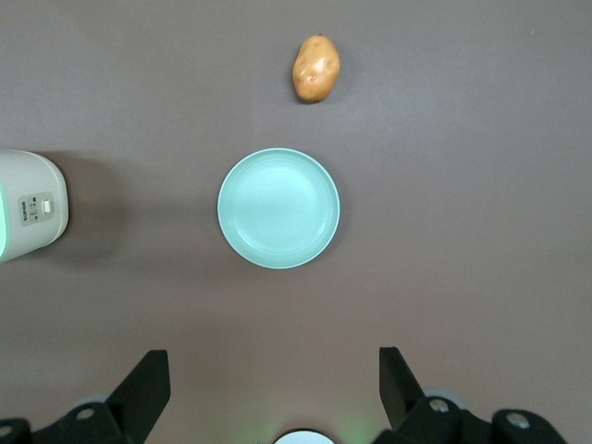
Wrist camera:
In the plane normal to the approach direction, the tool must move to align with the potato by 33mm to the right and 231mm up.
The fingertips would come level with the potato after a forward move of 384mm.
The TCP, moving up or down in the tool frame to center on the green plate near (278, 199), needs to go 36mm up.
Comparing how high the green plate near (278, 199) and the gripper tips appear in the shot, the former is higher.
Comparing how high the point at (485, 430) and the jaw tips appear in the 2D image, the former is lower.
